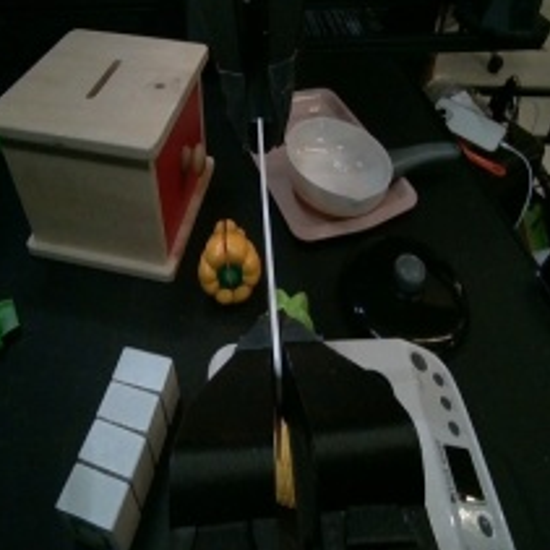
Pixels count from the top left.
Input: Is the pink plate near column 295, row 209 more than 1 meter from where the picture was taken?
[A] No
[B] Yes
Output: A
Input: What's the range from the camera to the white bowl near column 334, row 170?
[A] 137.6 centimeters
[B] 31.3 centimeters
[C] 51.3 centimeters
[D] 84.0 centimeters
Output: C
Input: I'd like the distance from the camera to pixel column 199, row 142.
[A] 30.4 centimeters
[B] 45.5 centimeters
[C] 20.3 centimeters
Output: B
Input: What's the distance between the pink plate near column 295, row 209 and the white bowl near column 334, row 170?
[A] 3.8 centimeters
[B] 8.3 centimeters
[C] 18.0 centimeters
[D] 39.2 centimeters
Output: B
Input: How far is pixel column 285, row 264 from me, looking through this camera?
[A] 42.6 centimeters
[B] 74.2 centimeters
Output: A
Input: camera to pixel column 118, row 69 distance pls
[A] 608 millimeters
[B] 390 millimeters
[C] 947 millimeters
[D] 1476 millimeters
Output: B
